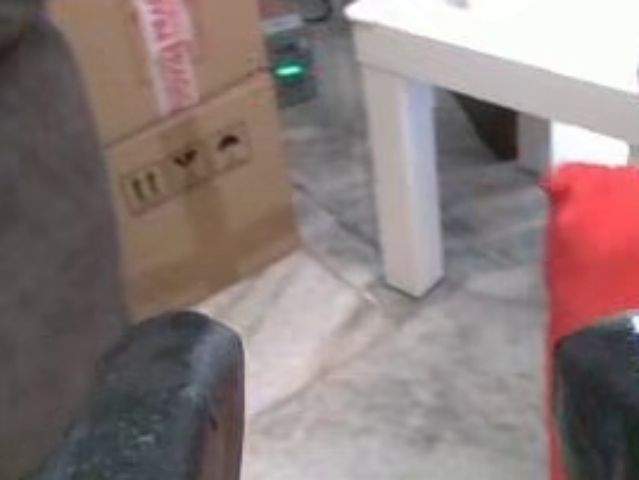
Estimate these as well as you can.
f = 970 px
Which of these two is further from the camera: the spot at 43,305, the spot at 236,1?
The spot at 236,1
Determine whether the spot at 131,203 is positioned at a distance of less than 50 centimeters from the camera.
No
What is the direct line distance between the spot at 421,286 and the spot at 236,1 (cm)?
34.3 centimeters
distance the spot at 314,198 and the spot at 43,305
(in cm)
52.3 centimeters
The spot at 395,43 is it farther from camera than the spot at 243,314?
No
Estimate the distance between the camera and the spot at 314,198. (in cm)
120.4 centimeters
Depth of the spot at 421,286 from the viewer (cm)?
102.0 centimeters
